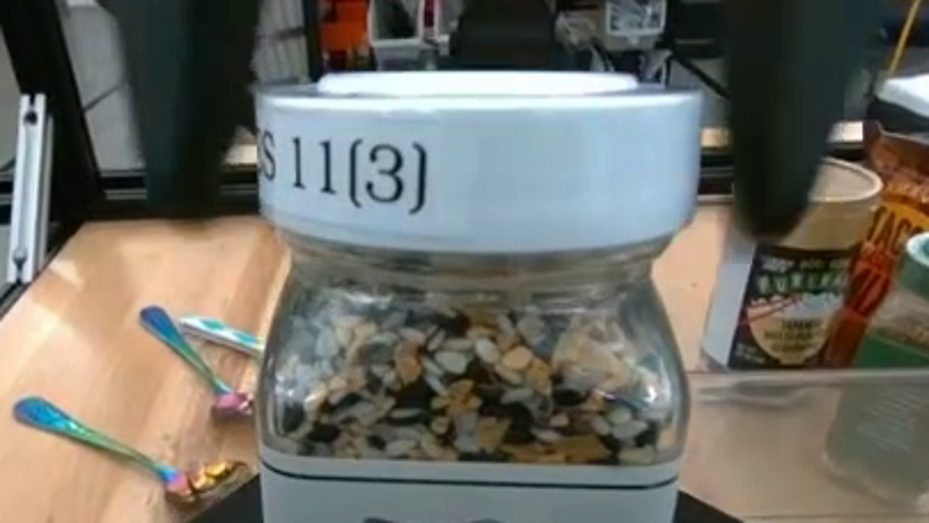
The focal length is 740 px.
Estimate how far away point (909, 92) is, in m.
1.544
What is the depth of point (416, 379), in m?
0.070
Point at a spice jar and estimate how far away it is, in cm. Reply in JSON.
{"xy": [475, 193], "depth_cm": 6.0}
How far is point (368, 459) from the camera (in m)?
0.072
